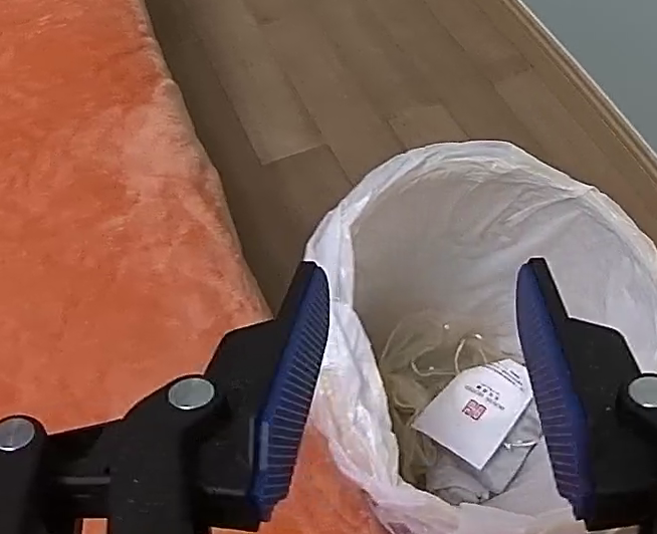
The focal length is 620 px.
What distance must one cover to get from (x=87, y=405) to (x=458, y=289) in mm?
310

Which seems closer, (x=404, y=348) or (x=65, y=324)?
(x=65, y=324)

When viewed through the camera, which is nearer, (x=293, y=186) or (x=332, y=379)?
(x=332, y=379)

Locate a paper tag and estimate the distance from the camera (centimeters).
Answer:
[477,412], 50.1 centimeters

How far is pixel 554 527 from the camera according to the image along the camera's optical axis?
294mm

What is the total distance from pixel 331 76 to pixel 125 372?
0.850 m

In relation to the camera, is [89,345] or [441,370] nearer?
[89,345]

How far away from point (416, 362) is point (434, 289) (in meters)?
0.071

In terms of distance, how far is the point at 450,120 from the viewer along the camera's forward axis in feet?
3.499

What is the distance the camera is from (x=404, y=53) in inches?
44.38

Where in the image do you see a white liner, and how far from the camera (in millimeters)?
(649,265), 379 millimeters

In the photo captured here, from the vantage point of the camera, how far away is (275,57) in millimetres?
1082

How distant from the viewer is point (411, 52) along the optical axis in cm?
112.9

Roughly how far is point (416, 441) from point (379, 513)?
6.56 inches

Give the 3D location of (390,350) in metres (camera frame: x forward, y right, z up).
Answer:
(0.531, 0.051, -0.073)

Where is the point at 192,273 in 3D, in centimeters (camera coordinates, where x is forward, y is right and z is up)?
(37.8, -8.4, -0.6)

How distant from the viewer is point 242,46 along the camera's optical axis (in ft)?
3.560

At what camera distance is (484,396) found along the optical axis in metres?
0.508

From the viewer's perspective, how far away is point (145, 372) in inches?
13.53
